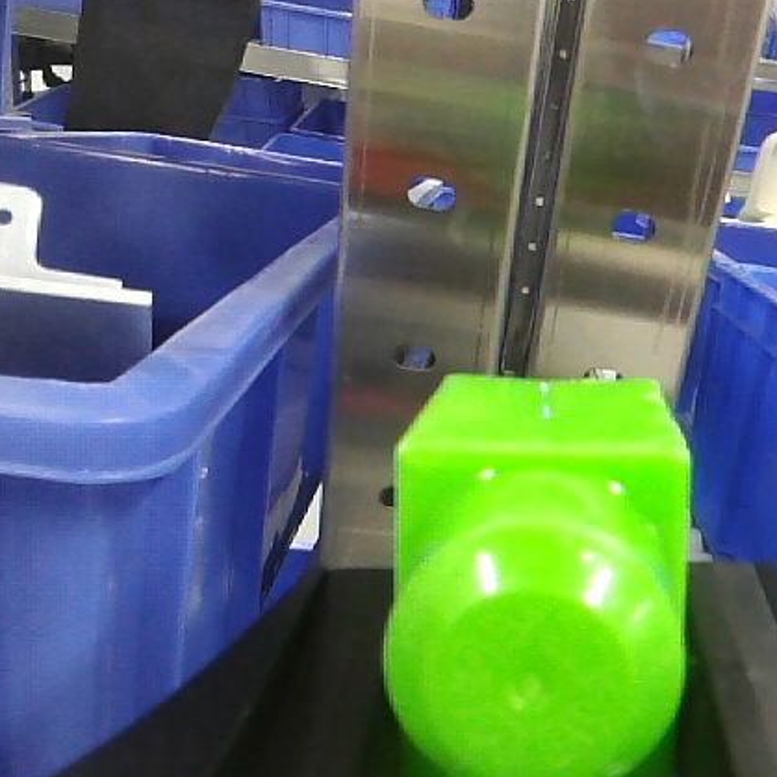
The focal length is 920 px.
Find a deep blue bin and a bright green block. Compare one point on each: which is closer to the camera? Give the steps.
Deep blue bin: at (127, 509), depth ≈ 19.7 cm
Bright green block: at (534, 651), depth ≈ 8.2 cm
Depths: 8.2 < 19.7
Closer to the camera: bright green block
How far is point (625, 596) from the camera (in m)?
0.084
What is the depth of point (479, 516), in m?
0.088
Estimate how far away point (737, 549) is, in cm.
51.2
